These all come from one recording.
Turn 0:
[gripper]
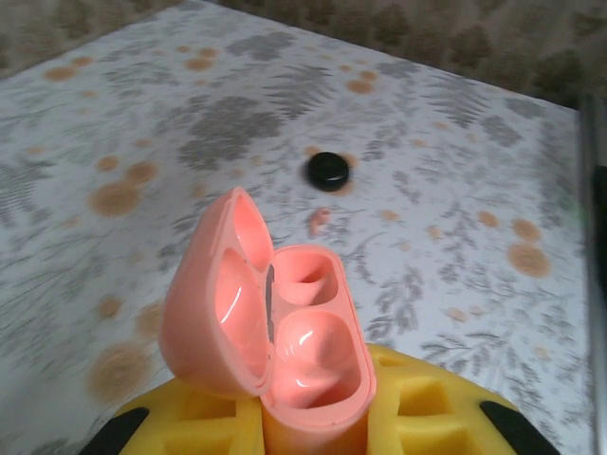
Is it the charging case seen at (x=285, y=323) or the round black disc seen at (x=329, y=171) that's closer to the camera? charging case
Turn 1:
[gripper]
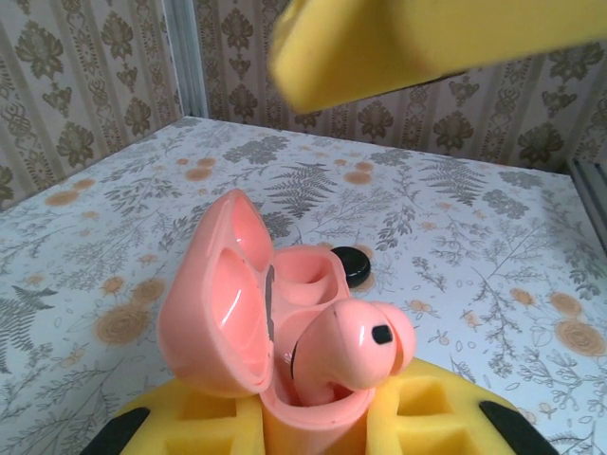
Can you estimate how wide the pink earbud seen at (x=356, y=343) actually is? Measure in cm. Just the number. 1.4
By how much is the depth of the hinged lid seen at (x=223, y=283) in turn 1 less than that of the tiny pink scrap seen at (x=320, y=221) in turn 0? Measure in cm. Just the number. 29.4
